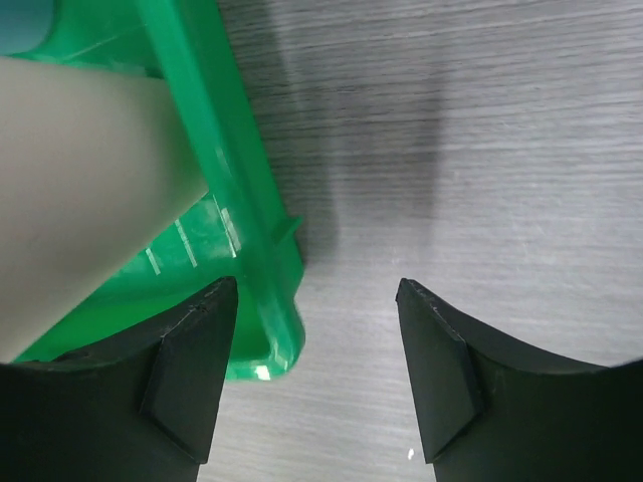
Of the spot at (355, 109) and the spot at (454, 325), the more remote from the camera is the spot at (355, 109).
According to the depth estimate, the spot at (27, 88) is 10.5 centimeters from the camera.
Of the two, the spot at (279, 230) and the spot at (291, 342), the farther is the spot at (279, 230).
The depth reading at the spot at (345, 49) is 16.0 centimeters.
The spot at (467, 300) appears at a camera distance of 19.1 centimeters.
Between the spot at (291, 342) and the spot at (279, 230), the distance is 5.2 centimeters.
